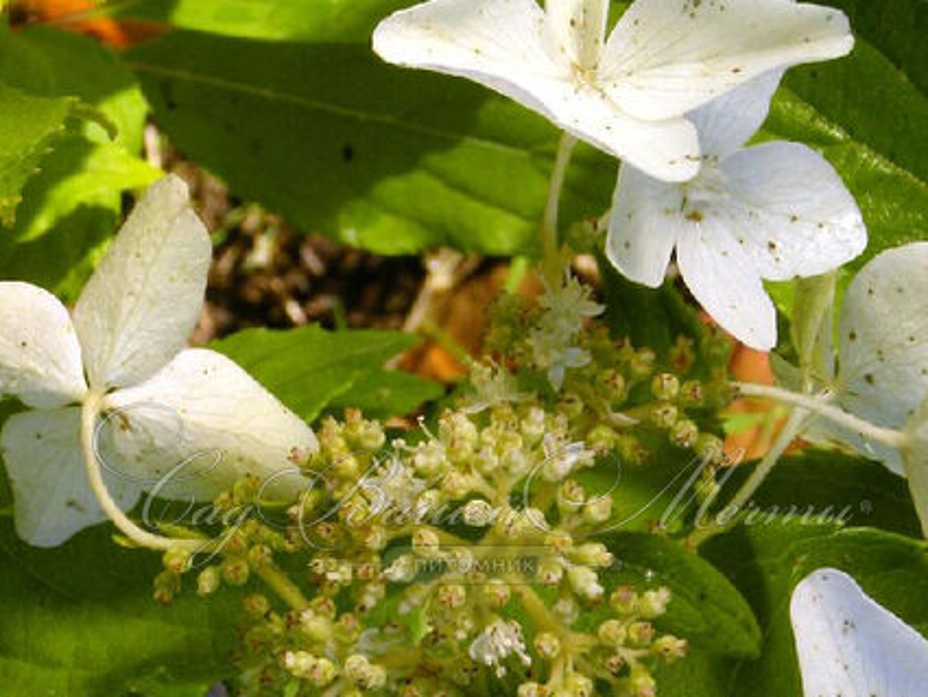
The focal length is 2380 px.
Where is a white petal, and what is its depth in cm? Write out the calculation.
Position in the image: (710, 42)
Endpoints: (601, 64), (843, 16)
Apparent size = √((843 − 601)² + (64 − 16)²) = 247 px
Actual size ≈ 1.9 cm
Depth = focal length × actual size ÷ apparent size = 2380 × 1.9 ÷ 247 = 18.3 cm
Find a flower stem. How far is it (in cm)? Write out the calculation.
Position in the image: (826, 411)
Endpoints: (741, 381), (905, 440)
Apparent size = √((905 − 741)² + (440 − 381)²) = 174 px
Actual size ≈ 1.4 cm
Depth = focal length × actual size ÷ apparent size = 2380 × 1.4 ÷ 174 = 19.1 cm
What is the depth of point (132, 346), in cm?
19.1
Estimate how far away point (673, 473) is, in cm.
20.5
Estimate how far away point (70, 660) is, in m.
0.21
